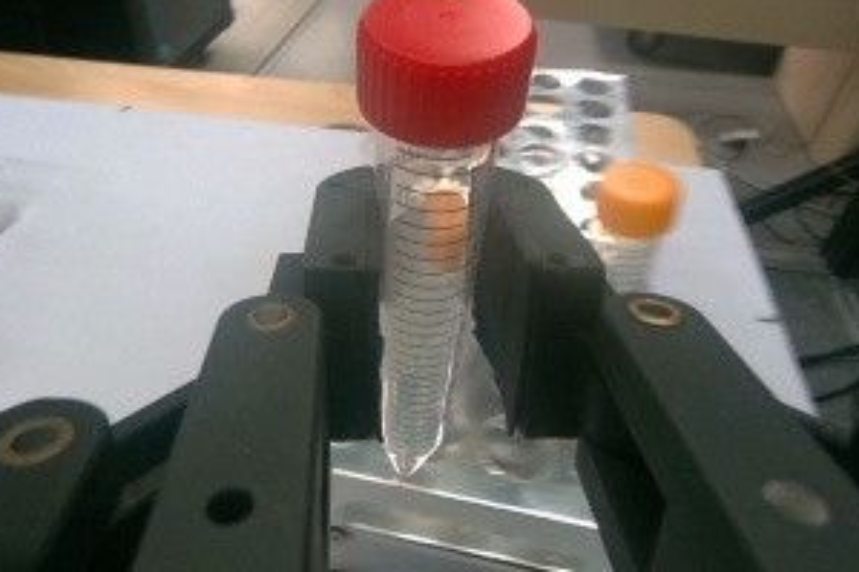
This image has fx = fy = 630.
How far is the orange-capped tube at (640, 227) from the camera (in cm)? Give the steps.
Real size ≈ 1.6 cm
Edges: (604, 227), (670, 227)
Size in pixels = 670 − 604 = 66 px
Distance = focal length × real size ÷ size in pixels = 630 × 1.6 ÷ 66 = 15.3 cm
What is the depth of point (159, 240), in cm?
33.6
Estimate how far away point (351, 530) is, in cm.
17.8
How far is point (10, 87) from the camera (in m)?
0.512
